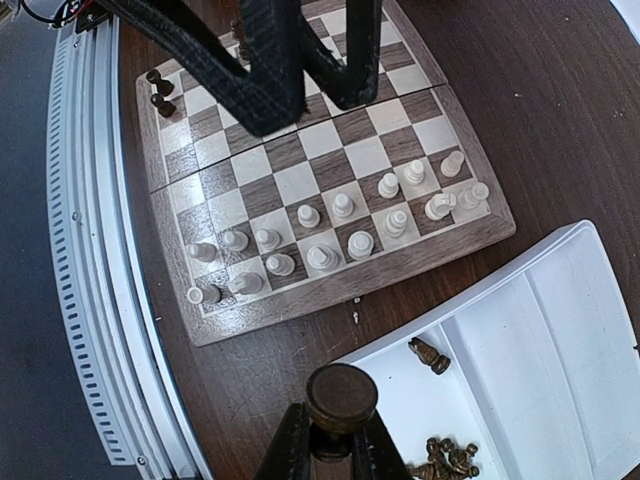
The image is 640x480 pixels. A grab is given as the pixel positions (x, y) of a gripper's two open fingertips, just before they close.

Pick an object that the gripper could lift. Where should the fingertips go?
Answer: [[339, 240], [383, 251]]

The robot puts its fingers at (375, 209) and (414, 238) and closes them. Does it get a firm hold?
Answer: Yes

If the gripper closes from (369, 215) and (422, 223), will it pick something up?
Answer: Yes

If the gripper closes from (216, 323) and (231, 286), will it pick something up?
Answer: No

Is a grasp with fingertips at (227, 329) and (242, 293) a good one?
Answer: No

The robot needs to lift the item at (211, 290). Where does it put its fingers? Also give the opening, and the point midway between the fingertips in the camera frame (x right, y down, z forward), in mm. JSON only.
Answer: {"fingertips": [[201, 307], [217, 284]], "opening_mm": 24, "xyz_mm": [-92, 46, 255]}

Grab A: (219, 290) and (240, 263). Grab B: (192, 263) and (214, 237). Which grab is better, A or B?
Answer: B

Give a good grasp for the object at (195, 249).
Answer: [[201, 274], [210, 230]]

